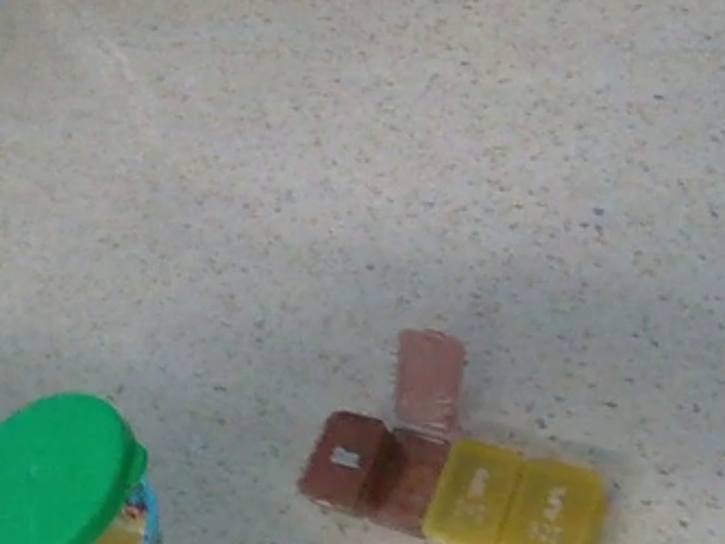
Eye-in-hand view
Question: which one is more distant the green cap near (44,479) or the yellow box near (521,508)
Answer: yellow box

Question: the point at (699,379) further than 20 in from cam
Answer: no

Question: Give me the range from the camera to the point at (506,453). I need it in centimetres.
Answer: 32.0

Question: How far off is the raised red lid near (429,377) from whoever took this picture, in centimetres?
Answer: 33.5

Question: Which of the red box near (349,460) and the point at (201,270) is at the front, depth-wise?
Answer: red box near (349,460)

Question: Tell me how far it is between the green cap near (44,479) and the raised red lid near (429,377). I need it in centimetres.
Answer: 19.7

